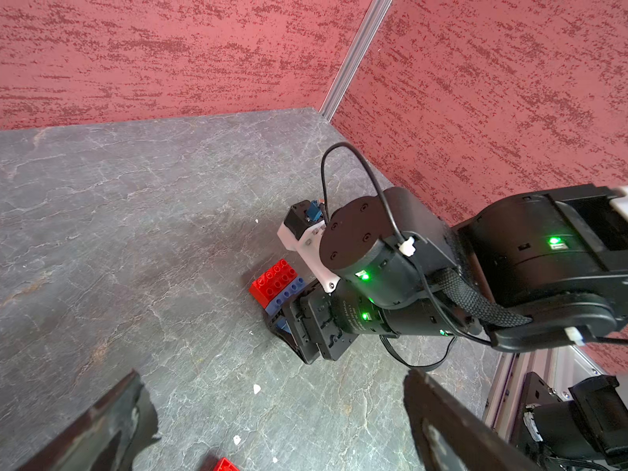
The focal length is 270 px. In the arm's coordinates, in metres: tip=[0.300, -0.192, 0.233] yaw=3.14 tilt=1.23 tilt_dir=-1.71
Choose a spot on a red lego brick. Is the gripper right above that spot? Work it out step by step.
Red lego brick: at (276, 278)
Where the gripper would land: (193, 449)
Error right in the image ≈ 0.069 m
Error up in the image ≈ 0.168 m
Image right, in the arm's axes = (cos(yaw), sin(yaw)) = (cos(3.14), sin(3.14)) = (-1.000, 0.002)
Image up, in the arm's axes = (-sin(yaw), cos(yaw)) = (-0.002, -1.000)
Move = error right × image right + error up × image up = 0.069 × (-1.000, 0.002) + 0.168 × (-0.002, -1.000) = (-0.069, -0.168) m
Goal = tip + move = (0.300, -0.192) + (-0.069, -0.168) = (0.231, -0.360) m
Length of the move = √((-0.069)² + (-0.168)²) = 0.182 m
Lined up (within 0.02 m)? 0.182 ≥ 0.02, so no
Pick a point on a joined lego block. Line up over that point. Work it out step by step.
Joined lego block: at (271, 308)
Where the gripper would land: (193, 449)
Error right in the image ≈ 0.065 m
Error up in the image ≈ 0.131 m
Image right, in the arm's axes = (cos(yaw), sin(yaw)) = (cos(3.14), sin(3.14)) = (-1.000, 0.002)
Image up, in the arm's axes = (-sin(yaw), cos(yaw)) = (-0.002, -1.000)
Move = error right × image right + error up × image up = 0.065 × (-1.000, 0.002) + 0.131 × (-0.002, -1.000) = (-0.065, -0.131) m
Goal = tip + move = (0.300, -0.192) + (-0.065, -0.131) = (0.235, -0.323) m
Length of the move = √((-0.065)² + (-0.131)²) = 0.146 m
Already lined up (within 0.02 m)? 0.146 ≥ 0.02, so no
